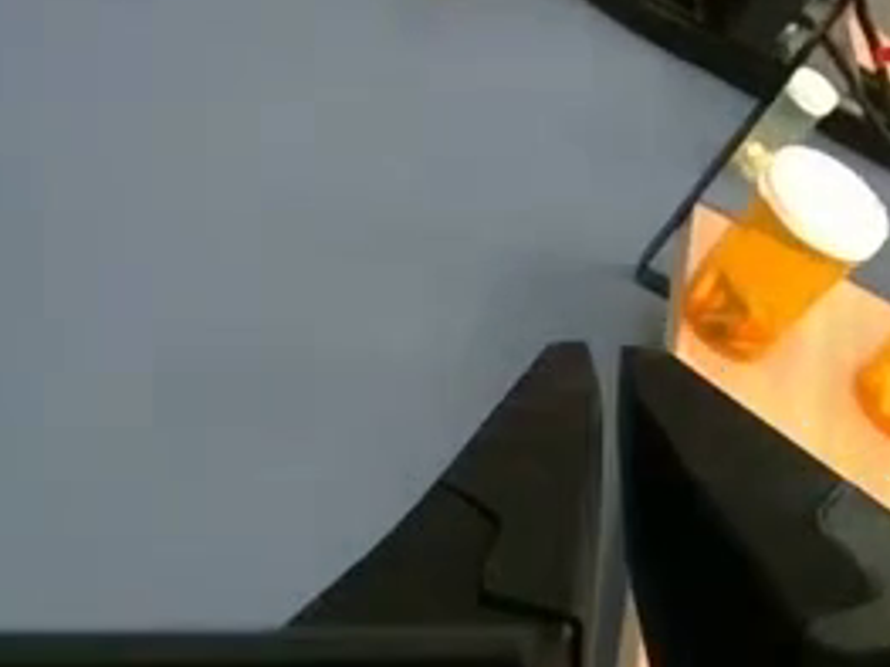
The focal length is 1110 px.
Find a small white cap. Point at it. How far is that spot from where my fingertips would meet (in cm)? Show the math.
Where the fingertips would meet: at (636, 410), depth ≈ 10.9 cm
Small white cap: at (820, 201), depth ≈ 36.0 cm
Ahead = object depth − fingertip depth = 36.0 − 10.9 = 25.1 cm
Right of the fingertips ≈ 8.4 cm
Down from the fingertips ≈ -2.5 cm
Straight-line distance = √(ahead² + right² + down²) = √(25.1² + 8.4² + (-2.5)²) = 26.6 cm
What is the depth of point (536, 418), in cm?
8.8
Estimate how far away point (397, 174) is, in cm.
44.9
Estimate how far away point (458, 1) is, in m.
0.558
